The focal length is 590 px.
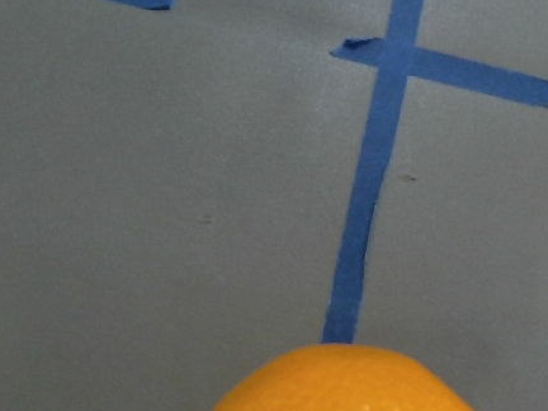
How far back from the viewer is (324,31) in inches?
7.26

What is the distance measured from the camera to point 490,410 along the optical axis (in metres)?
0.17

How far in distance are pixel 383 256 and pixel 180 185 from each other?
0.06 meters

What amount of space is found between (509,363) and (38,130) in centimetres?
15.6

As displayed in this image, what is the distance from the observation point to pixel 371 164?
7.06 inches

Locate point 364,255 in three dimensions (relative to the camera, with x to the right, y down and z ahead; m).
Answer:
(0.027, 0.015, 0.175)

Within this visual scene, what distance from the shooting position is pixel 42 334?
0.543 ft

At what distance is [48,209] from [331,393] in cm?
9.5

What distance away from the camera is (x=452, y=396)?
6.15 inches

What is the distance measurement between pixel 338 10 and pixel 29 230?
0.375 ft

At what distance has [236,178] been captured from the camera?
0.577 ft

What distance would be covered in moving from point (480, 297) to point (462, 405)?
0.04 meters

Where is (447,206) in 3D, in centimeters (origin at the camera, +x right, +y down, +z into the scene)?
(5.3, 0.0, 17.9)

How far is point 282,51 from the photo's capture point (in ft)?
0.60

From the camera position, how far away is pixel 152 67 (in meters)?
0.18

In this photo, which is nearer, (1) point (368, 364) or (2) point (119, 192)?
(1) point (368, 364)

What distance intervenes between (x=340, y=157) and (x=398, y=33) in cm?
4.5

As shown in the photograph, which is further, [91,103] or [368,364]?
[91,103]

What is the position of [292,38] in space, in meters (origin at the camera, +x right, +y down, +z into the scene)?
(0.006, -0.052, 0.183)

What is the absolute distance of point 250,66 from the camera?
0.18 meters
